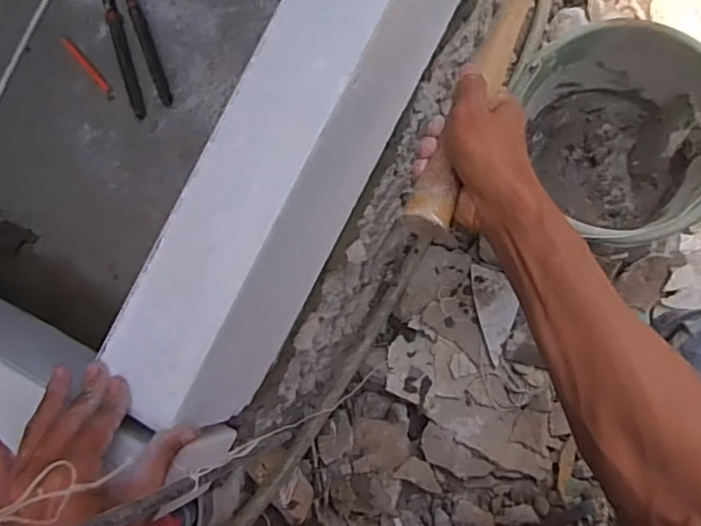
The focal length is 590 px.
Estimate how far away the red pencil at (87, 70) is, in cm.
70.9
